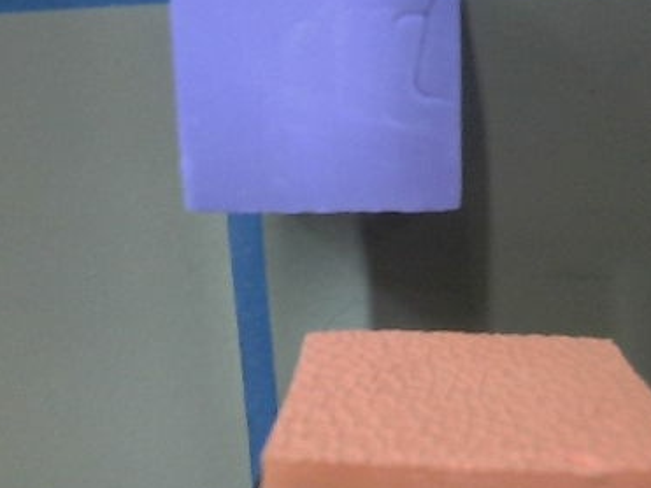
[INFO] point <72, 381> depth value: 26cm
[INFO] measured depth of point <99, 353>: 26cm
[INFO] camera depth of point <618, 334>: 23cm
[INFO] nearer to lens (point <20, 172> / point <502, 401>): point <502, 401>
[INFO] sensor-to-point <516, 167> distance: 23cm
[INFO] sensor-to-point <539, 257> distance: 23cm
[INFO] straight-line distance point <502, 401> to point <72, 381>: 17cm
